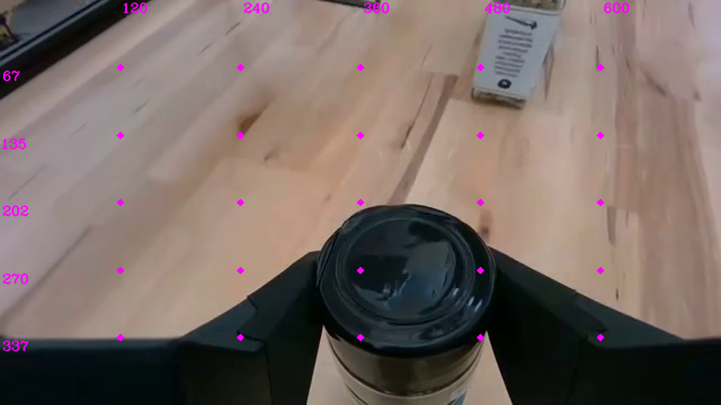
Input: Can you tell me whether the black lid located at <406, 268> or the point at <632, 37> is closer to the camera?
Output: black lid located at <406, 268>
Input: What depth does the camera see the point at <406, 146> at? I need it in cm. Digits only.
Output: 25.8
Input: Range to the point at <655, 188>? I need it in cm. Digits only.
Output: 22.9
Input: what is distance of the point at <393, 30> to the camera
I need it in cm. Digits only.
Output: 34.7
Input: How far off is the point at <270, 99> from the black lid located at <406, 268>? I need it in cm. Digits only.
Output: 24.4
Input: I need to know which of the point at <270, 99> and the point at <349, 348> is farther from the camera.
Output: point at <270, 99>
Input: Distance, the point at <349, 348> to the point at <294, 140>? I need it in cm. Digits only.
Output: 20.6
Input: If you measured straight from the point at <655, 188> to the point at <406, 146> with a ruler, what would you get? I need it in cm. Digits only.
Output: 16.0
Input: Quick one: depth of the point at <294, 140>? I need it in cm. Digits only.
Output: 26.5
